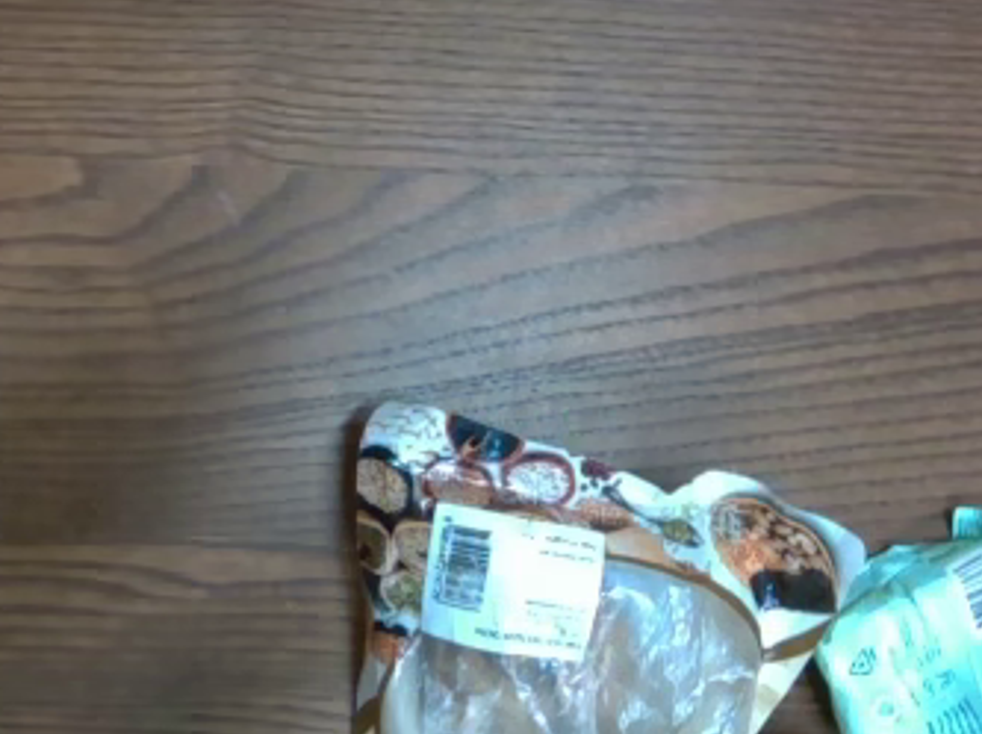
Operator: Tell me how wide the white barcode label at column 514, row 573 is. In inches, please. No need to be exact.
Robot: Side to side, the width of the white barcode label at column 514, row 573 is about 2 inches.
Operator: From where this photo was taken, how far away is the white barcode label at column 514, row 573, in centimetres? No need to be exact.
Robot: Looking through the camera, the white barcode label at column 514, row 573 is about 27 centimetres away.
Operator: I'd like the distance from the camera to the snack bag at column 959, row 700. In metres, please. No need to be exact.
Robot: Along the camera's viewing axis, the snack bag at column 959, row 700 is 0.31 metres out.
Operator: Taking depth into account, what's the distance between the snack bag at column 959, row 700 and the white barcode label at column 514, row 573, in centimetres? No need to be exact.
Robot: Between the snack bag at column 959, row 700 and the white barcode label at column 514, row 573, the distance is 17 centimetres.
